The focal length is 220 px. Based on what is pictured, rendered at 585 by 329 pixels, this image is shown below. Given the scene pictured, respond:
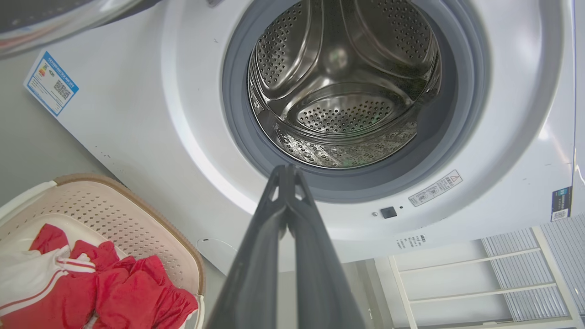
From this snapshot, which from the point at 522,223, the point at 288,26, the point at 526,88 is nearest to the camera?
the point at 526,88

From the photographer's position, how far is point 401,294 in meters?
1.662

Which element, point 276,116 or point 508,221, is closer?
point 508,221

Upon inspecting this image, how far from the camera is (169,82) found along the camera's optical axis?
1.067 feet

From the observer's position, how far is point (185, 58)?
312mm

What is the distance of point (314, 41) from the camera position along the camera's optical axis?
61.0 cm

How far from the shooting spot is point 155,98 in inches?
13.23

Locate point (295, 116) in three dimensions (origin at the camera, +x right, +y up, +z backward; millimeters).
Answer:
(14, 141, -756)

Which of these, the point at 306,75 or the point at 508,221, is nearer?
the point at 508,221

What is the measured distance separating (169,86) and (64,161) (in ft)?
0.950

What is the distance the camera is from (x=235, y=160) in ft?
1.309

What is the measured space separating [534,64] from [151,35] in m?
0.457

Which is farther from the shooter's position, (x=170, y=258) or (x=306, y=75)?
(x=306, y=75)

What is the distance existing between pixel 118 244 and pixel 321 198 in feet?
1.277

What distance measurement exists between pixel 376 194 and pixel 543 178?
22.4cm

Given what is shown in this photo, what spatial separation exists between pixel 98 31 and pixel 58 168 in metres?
0.279

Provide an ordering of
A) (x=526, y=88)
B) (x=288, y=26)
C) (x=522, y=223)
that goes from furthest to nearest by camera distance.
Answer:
1. (x=288, y=26)
2. (x=522, y=223)
3. (x=526, y=88)

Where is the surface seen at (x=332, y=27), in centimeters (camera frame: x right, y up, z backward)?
(11.0, 33.9, -58.1)

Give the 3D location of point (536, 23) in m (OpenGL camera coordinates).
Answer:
(0.256, 0.141, -0.217)

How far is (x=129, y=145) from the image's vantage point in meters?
0.403

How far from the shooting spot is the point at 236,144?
1.249ft

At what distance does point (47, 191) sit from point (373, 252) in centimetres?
52.0

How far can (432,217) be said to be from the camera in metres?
0.374
